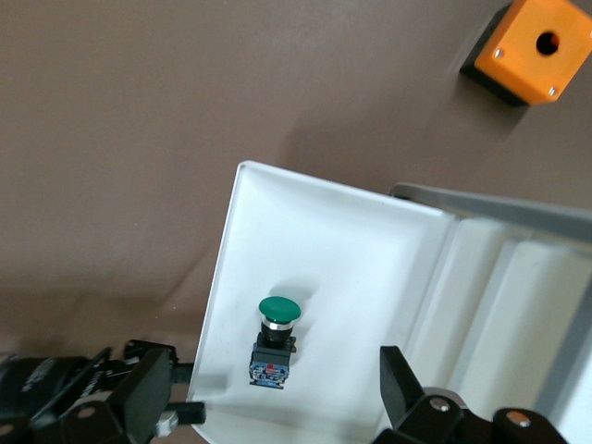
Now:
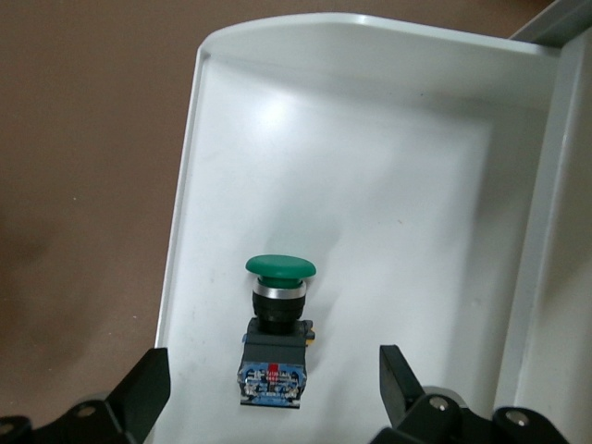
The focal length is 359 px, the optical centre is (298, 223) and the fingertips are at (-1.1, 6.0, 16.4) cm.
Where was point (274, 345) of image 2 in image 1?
[272, 354]
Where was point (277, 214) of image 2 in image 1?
[280, 271]
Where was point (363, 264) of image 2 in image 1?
[331, 306]
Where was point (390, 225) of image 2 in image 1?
[351, 284]
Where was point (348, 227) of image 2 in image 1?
[324, 283]
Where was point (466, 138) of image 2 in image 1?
[406, 235]
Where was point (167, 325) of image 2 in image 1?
[206, 331]
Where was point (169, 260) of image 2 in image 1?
[210, 294]
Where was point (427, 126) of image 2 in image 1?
[381, 226]
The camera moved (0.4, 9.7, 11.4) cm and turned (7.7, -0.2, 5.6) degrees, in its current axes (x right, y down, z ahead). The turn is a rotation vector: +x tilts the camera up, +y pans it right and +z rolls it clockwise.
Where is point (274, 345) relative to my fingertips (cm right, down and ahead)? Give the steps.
Match in image 1: (272, 354)
Lens distortion: small
Without the rotation = (272, 354) rotated by (-7.7, 0.2, -5.6) degrees = (288, 414)
Parallax in y = 414 − 345 = 69 px
Pixels from centre = 414 − 223 = 191 px
Depth = (focal length × move down − pixels from centre × move ahead) / parallax = (359 × 9.7 − 191 × 11.4) / 69 = (3482.3 − 2177.4) / 69 = 1304.9 / 69 = 18.9 cm
Right of the camera = (x − centre x) × depth / focal length = (274 − 298) × 18.9 / 359 = -1.3 cm
Down from the camera = (y − centre y) × depth / focal length = (345 − 223) × 18.9 / 359 = 6.4 cm
From the fingertips = (right, down, depth) − fingertips = (-1.3, 6.4, 18.9) − (-1.1, 6.0, 16.4) = (-0.2, 0.4, 2.5) cm
Between the fingers? no
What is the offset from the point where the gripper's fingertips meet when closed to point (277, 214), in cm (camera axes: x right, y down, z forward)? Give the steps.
Match in image 1: (280, 271)
Lens distortion: small
Without the rotation = (280, 271) rotated by (-7.7, 0.2, -5.6) degrees = (288, 323)
Parallax in y = 323 − 214 = 109 px
Pixels from centre = 323 − 223 = 100 px
Depth = (focal length × move down − pixels from centre × move ahead) / parallax = (359 × 9.7 − 100 × 11.4) / 109 = (3482.3 − 1140) / 109 = 2342.3 / 109 = 21.5 cm
Right of the camera = (x − centre x) × depth / focal length = (277 − 298) × 21.5 / 359 = -1.3 cm
Down from the camera = (y − centre y) × depth / focal length = (214 − 223) × 21.5 / 359 = -0.5 cm
From the fingertips = (right, down, depth) − fingertips = (-1.3, -0.5, 21.5) − (-1.1, 6.0, 16.4) = (-0.2, -6.5, 5.1) cm
Between the fingers? no
